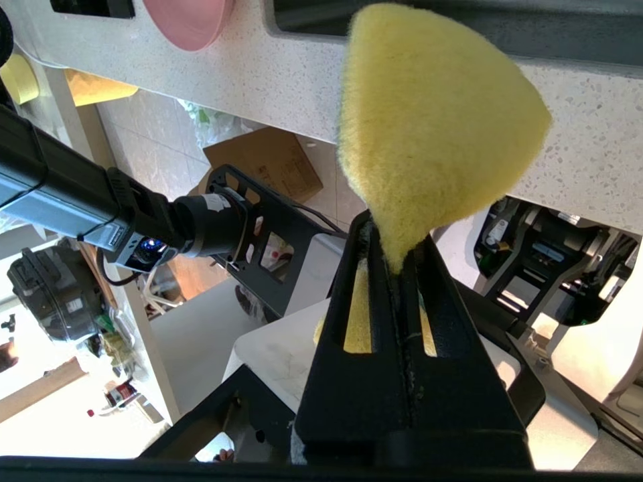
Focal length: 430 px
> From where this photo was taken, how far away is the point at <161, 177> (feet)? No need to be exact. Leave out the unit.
9
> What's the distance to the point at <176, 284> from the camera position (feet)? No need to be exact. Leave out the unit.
12
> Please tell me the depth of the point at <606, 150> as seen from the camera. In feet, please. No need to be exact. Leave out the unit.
1
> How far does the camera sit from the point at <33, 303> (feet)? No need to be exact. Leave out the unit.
4
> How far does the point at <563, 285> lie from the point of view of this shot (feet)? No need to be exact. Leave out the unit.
4
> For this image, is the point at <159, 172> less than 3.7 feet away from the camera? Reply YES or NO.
NO
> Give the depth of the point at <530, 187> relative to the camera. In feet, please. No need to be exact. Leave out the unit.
1
